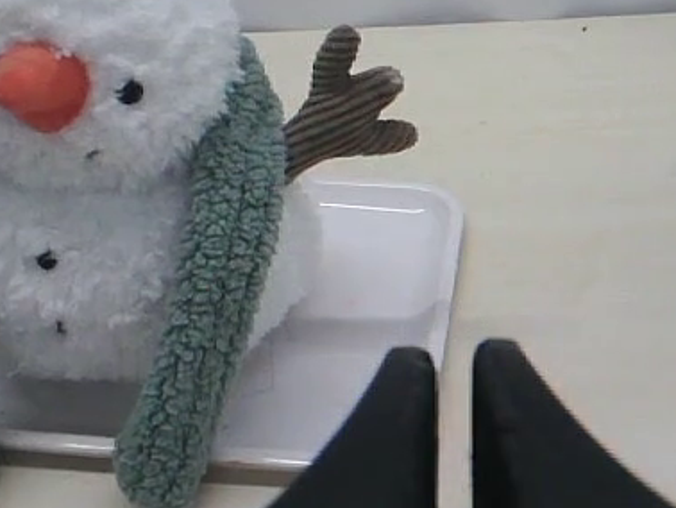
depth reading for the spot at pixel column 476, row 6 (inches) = 27.5
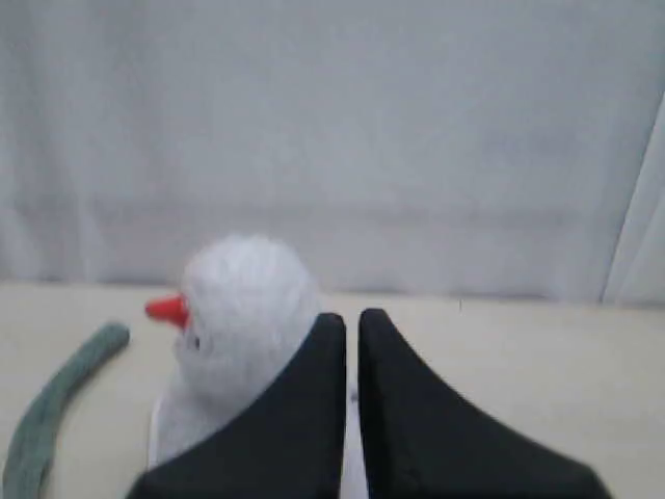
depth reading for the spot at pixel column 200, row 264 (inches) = 13.2
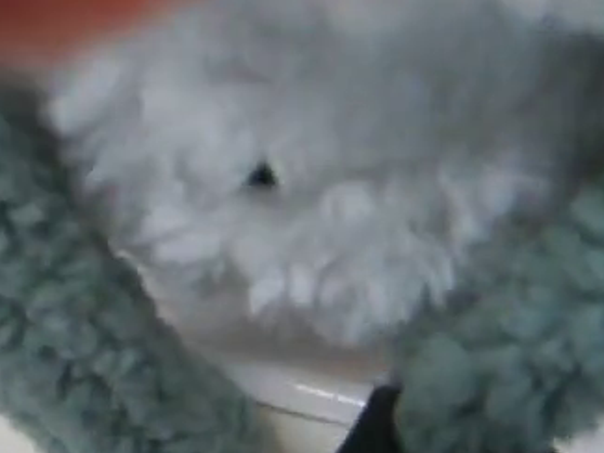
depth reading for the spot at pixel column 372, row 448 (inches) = 3.8
